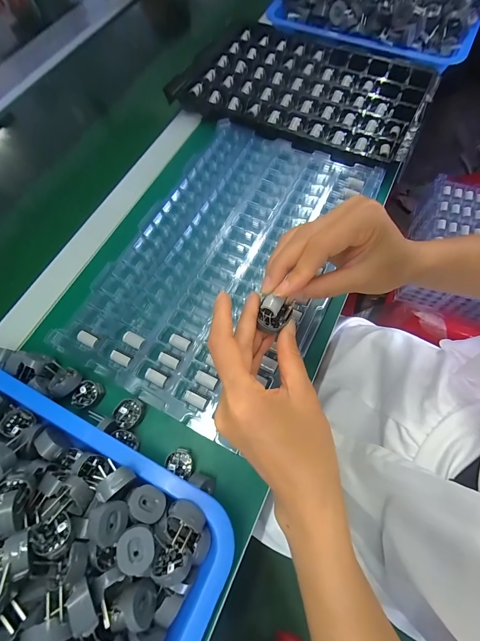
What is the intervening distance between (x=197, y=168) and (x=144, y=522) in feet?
1.256

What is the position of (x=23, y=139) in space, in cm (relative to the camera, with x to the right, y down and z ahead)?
(-79.5, -66.1, 105.7)

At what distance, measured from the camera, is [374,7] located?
45.2 centimetres

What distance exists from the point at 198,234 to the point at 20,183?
1207mm

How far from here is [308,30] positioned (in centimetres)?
46.8

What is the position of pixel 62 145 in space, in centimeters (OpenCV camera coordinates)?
(-69.3, -68.1, 112.5)

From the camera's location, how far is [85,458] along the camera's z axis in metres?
0.247

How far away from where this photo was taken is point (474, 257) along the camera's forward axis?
0.258 meters

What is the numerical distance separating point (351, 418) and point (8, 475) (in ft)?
1.279

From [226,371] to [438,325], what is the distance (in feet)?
1.887

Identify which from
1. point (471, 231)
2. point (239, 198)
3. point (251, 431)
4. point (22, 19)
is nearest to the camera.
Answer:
point (251, 431)

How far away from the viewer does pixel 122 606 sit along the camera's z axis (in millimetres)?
199

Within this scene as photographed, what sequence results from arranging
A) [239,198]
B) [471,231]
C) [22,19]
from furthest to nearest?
[22,19], [471,231], [239,198]

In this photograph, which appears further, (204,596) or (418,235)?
(418,235)

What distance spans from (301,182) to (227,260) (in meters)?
0.144

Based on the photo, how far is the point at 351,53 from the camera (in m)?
0.445

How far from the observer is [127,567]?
0.657 feet

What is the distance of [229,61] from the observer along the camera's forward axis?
0.453 m

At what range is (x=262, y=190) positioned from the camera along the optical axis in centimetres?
36.3

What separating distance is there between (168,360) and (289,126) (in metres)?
0.354

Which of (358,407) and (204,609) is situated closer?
(204,609)

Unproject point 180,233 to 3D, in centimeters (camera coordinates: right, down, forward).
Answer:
(-7.1, -10.3, 34.2)
